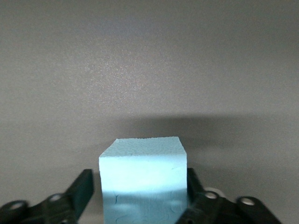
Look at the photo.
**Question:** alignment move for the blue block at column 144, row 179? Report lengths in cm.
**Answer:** right 1 and up 3

